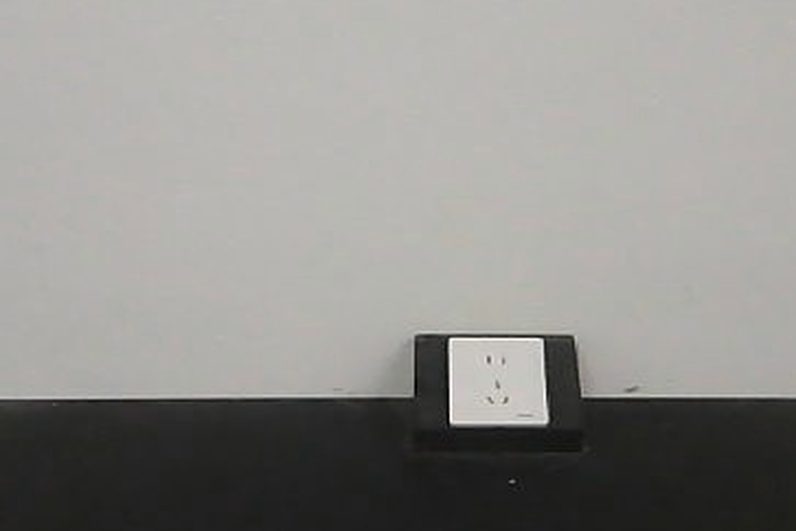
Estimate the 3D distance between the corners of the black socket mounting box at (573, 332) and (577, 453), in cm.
11.4
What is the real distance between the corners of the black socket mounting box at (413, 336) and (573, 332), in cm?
14.5
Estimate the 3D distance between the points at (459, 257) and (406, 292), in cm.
5.8
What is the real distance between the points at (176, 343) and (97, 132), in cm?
20.3
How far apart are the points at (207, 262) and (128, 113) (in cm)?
14.5
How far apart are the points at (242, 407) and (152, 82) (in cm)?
30.7
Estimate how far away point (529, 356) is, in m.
0.951
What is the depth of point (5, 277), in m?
0.961
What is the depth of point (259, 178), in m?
0.918
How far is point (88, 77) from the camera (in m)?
0.884
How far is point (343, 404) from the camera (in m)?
1.009
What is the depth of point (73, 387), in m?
1.007
